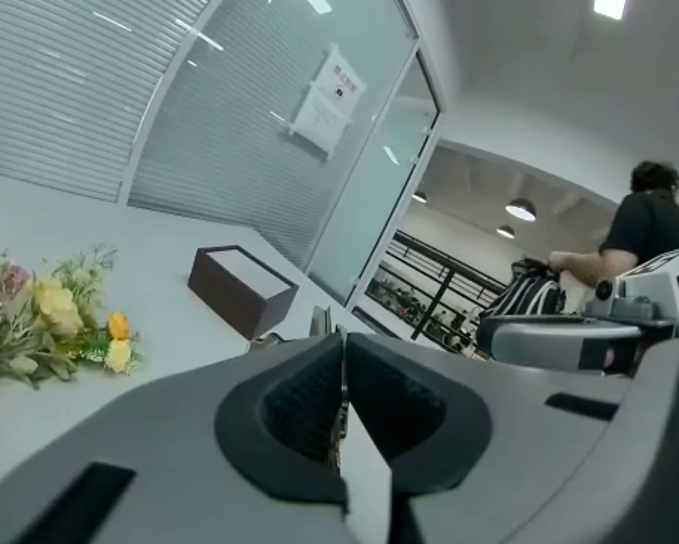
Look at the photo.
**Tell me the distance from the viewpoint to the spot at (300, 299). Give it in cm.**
66.4

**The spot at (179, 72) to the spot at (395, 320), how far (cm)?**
308.1

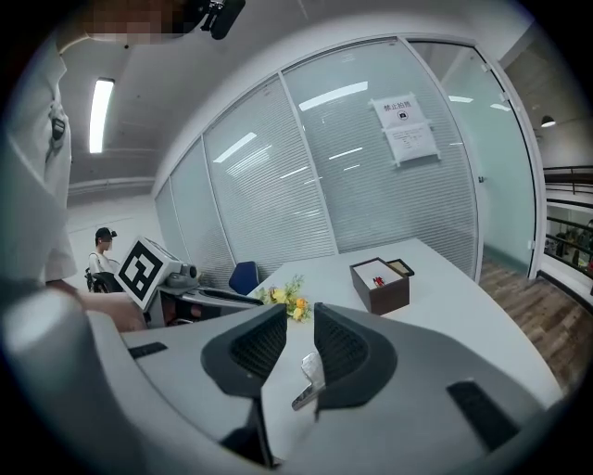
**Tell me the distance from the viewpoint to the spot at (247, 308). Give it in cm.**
15.7

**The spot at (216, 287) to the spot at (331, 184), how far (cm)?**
193.6

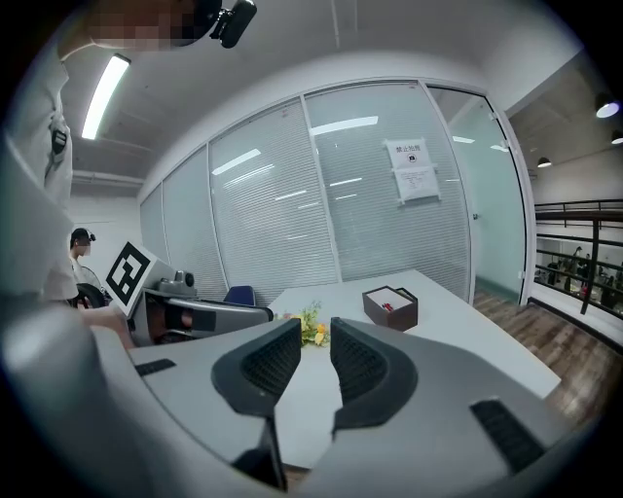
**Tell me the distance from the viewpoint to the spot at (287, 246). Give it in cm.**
114.5

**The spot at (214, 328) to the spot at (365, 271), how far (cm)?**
105.7

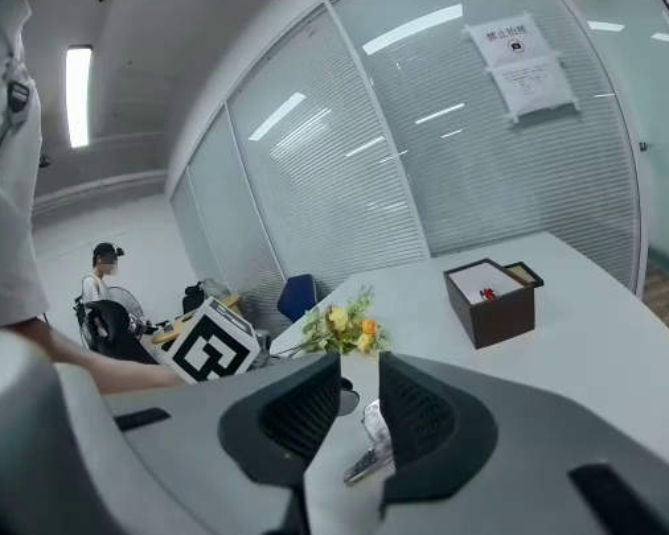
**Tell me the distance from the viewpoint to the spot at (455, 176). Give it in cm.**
72.3

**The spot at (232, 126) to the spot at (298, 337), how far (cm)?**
169.7

